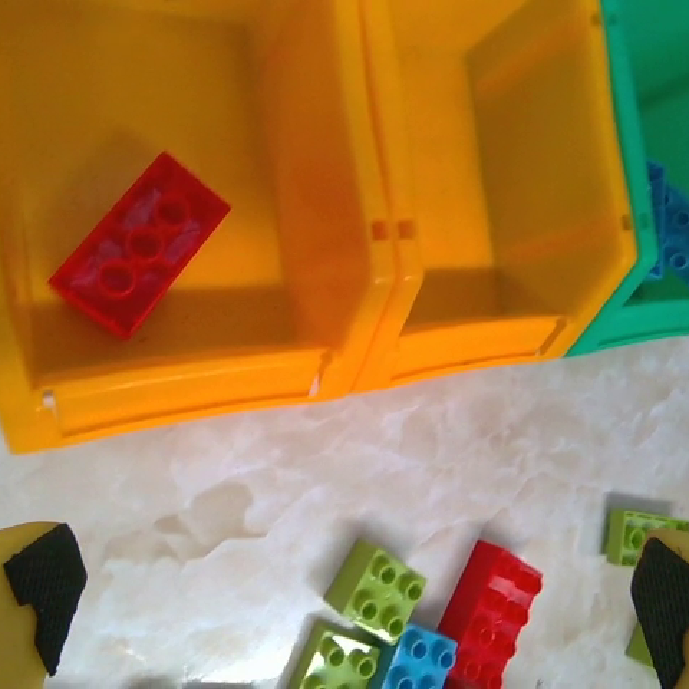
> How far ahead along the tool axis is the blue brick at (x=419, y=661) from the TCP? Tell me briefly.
9.4 cm forward.
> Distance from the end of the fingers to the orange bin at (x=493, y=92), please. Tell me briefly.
26.6 cm from the fingertips.
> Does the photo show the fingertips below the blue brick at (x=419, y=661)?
No.
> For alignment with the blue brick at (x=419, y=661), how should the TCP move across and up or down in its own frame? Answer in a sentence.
The in-plane displacement from the gripper axis to the blue brick at (x=419, y=661) amounts to 2.9 cm right and 16.1 cm down.
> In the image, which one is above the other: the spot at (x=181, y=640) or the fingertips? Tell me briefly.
The fingertips appear above the spot at (x=181, y=640) in the image.
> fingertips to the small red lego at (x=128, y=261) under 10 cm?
No.
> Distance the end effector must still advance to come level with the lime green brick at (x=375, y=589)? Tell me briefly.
Around 10.3 cm forward.
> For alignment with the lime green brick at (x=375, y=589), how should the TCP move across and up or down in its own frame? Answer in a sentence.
It's 0.9 cm right and 12.7 cm down in the gripper's frame.
